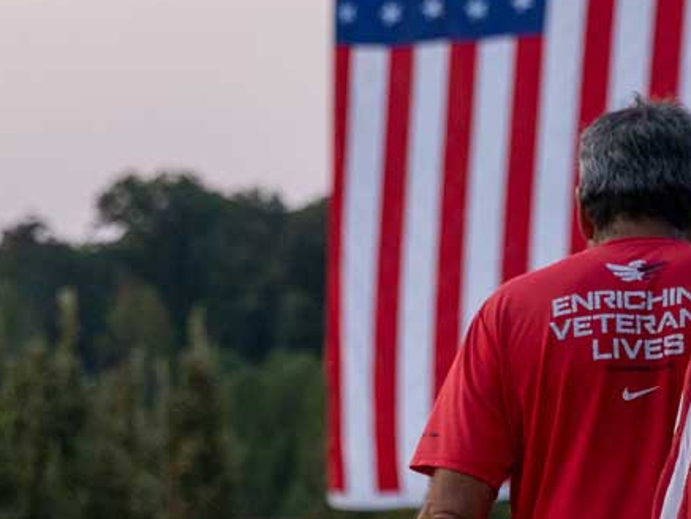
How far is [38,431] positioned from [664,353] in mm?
22833

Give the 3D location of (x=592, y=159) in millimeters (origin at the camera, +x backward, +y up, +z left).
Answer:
(-4644, 173, -425)

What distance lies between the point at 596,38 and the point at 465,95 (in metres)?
0.55

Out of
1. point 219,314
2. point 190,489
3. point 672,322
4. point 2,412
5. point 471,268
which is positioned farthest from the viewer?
point 219,314

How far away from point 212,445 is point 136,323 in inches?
1117

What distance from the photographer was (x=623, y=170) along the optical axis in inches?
181

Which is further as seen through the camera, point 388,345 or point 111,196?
point 111,196

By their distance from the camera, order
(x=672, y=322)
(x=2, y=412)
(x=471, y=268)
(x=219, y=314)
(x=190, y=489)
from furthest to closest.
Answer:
(x=219, y=314) > (x=190, y=489) > (x=2, y=412) > (x=471, y=268) > (x=672, y=322)

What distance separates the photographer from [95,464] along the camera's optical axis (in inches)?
1080

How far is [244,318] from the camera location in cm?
6592

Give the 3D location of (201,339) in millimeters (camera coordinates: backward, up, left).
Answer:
(-33035, -969, 1740)

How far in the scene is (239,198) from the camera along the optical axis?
66.9m

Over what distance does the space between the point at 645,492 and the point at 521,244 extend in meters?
5.51

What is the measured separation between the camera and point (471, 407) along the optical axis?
180 inches

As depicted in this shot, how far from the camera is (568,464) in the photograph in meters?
4.54

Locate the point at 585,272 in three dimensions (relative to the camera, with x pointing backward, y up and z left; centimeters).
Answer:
(-452, -2, -40)

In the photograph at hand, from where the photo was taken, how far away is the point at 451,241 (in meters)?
10.1

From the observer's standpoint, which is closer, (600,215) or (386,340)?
(600,215)

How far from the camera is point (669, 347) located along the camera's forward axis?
452 centimetres

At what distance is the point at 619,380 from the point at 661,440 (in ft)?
0.44

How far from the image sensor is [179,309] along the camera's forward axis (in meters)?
65.5

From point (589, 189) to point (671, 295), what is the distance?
254 millimetres

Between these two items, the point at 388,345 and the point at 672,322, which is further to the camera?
the point at 388,345
